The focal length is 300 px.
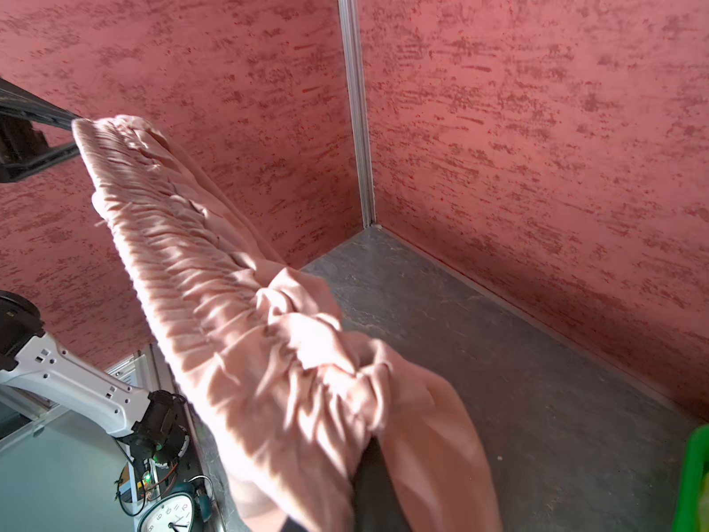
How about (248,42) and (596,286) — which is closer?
(596,286)

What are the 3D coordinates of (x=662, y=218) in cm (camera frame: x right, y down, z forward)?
(45.0, -6.6, 46.2)

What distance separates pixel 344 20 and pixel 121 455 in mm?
1047

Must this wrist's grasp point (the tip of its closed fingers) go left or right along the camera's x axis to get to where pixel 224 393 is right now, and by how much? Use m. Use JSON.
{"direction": "left", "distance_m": 0.028}

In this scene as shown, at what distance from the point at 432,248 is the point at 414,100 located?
0.39m

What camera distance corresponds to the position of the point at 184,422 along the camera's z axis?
2.065 ft

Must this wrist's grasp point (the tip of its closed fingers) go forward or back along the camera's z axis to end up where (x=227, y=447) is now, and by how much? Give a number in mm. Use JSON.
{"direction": "back", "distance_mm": 24}

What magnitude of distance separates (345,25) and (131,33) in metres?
0.47

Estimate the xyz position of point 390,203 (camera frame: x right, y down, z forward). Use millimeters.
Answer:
(115, -193, 981)

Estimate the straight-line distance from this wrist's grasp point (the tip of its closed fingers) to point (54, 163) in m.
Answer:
0.32

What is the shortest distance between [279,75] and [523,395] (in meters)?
0.84

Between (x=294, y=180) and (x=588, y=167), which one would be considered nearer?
(x=588, y=167)

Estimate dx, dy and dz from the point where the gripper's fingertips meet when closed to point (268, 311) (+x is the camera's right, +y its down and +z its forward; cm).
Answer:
(-2.4, -3.3, 0.8)

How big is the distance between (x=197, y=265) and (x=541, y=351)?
730mm

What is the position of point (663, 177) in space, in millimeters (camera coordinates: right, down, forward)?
(429, -116, 438)

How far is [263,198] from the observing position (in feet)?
2.67

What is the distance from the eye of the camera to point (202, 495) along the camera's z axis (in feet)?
1.67

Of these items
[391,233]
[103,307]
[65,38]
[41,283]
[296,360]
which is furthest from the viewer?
[391,233]

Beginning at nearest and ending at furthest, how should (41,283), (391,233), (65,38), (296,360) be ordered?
(296,360), (65,38), (41,283), (391,233)

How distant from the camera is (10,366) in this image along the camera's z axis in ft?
1.13

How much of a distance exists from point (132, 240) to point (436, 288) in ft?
2.52

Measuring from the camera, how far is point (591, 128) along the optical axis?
0.47 m

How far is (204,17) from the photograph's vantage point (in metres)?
0.56

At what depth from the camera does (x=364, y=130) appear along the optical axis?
89.6 centimetres

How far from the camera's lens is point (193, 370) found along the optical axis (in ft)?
0.28

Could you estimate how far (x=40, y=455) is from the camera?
61.5cm

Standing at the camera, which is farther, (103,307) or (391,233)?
(391,233)
